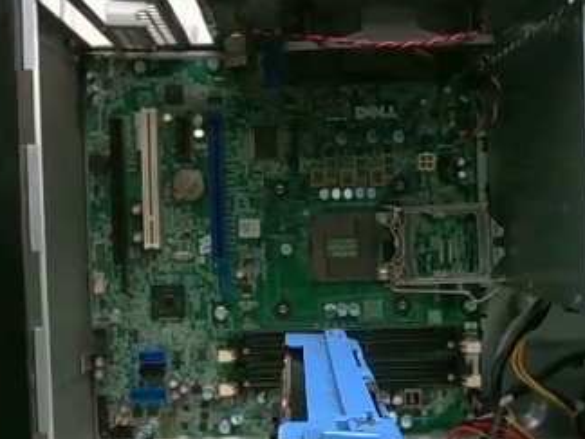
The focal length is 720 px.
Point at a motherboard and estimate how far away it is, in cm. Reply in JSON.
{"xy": [262, 206], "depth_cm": 44.8}
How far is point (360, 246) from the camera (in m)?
0.447
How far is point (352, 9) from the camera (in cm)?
30.3
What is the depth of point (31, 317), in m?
0.296
